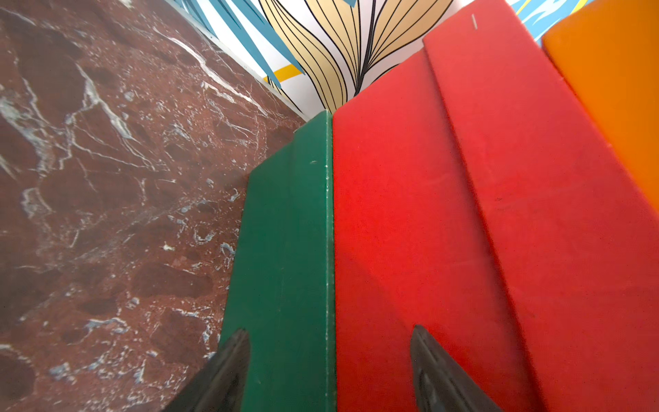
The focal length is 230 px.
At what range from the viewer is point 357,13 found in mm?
295

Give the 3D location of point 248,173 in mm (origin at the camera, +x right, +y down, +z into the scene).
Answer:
(-90, -33, 259)

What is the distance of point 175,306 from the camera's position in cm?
17.1

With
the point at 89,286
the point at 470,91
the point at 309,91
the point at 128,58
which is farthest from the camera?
the point at 309,91

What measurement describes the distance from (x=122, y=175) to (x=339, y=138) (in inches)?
6.41

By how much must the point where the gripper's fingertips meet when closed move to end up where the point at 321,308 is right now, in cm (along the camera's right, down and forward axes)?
(-0.4, 0.3, 3.4)

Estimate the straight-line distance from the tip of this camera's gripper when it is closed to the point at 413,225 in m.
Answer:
0.06

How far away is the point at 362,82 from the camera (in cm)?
37.5

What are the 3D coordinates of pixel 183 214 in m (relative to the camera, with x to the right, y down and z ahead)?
(-0.122, 0.008, 0.193)

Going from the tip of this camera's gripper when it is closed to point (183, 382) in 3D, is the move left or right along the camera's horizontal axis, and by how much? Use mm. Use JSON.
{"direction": "left", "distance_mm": 102}

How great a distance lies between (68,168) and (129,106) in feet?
0.21

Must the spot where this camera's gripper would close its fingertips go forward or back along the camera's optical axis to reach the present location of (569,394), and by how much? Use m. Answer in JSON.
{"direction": "back", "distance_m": 0.029}

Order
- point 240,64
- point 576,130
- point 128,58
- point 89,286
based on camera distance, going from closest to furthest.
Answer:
point 576,130
point 89,286
point 128,58
point 240,64

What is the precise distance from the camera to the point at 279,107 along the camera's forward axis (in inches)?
13.31

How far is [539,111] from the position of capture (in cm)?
9.5

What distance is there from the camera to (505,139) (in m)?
0.10

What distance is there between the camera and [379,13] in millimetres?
296

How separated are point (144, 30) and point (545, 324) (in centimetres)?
33.8

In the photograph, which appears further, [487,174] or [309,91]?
[309,91]

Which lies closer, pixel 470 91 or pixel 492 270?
pixel 492 270

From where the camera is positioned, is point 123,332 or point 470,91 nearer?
point 470,91

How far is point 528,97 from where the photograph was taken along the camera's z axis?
0.10 metres

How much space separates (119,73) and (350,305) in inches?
9.64

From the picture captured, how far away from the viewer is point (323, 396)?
11.1 centimetres

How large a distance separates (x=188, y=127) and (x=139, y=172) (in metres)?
0.06

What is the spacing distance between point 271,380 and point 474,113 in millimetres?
175

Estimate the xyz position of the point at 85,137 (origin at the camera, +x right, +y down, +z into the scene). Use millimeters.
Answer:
(-169, -44, 160)
